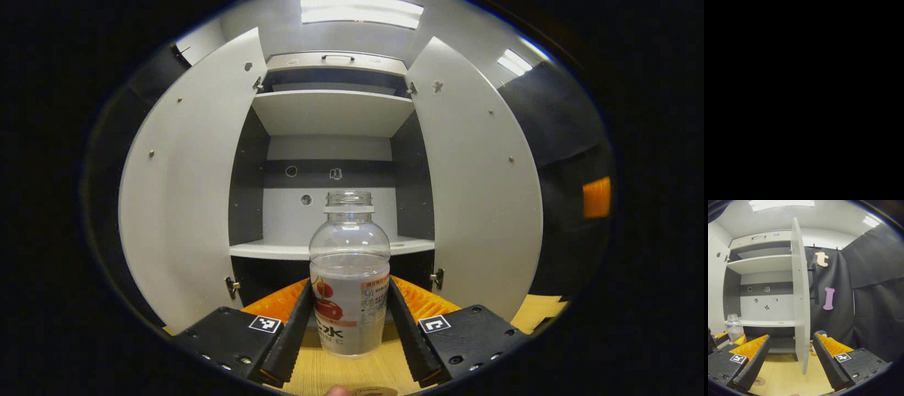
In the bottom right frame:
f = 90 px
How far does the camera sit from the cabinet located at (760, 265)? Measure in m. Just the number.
0.547
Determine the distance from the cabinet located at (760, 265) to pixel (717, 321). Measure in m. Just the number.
0.533
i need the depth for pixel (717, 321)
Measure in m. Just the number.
0.319
